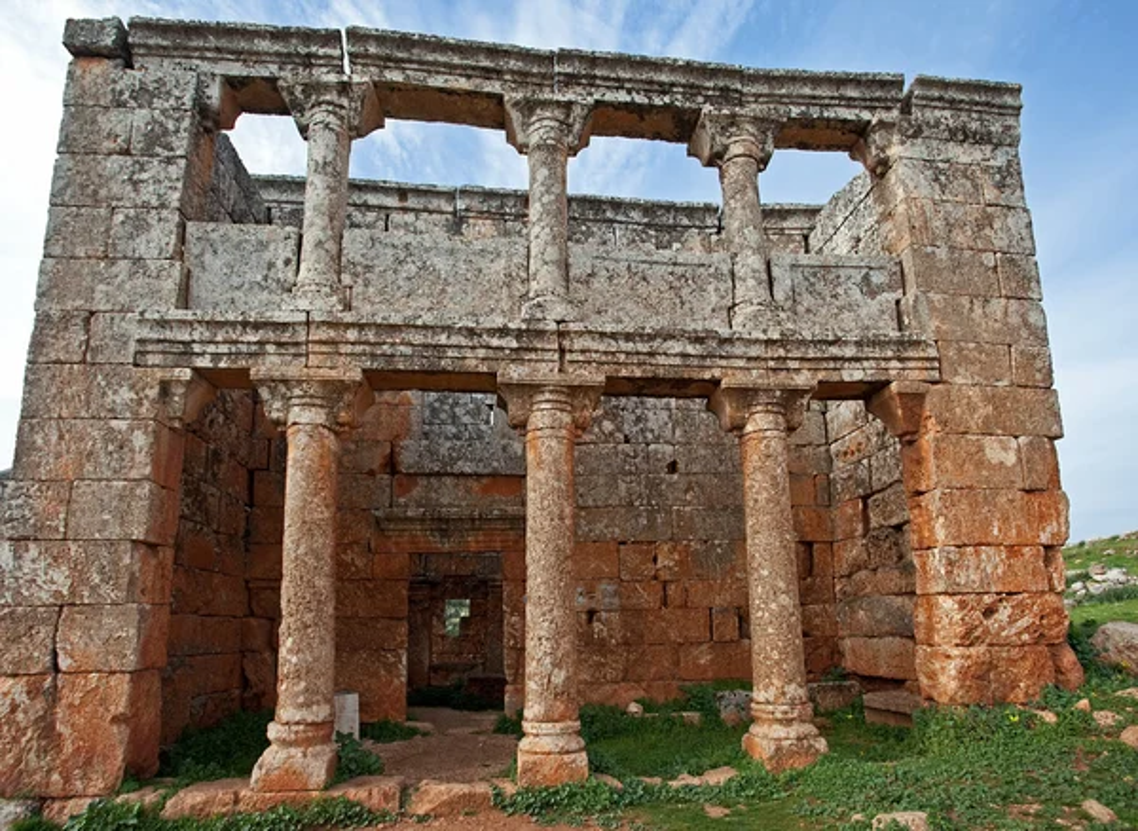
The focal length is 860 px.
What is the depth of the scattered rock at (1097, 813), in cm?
575.0
